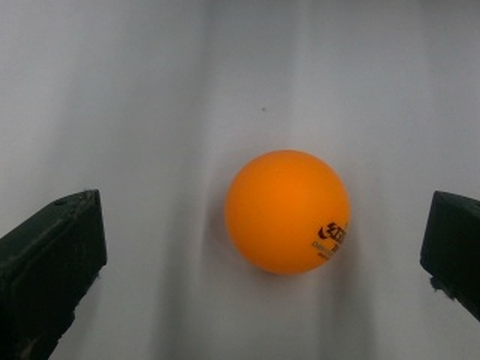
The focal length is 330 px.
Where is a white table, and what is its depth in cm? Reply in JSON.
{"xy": [141, 90], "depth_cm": 14.9}
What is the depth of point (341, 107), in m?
0.143
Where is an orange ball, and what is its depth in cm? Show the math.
Pixel: (287, 210)
Edge pixels: (231, 184), (342, 240)
Span in the image = √((342 − 231)² + (240 − 184)²) = 124 px
Real span ≈ 3.7 cm
Distance = focal length × real span ÷ span in the image = 330 × 3.7 ÷ 124 = 9.8 cm
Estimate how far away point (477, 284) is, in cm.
7.4
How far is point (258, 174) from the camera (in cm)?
9.8
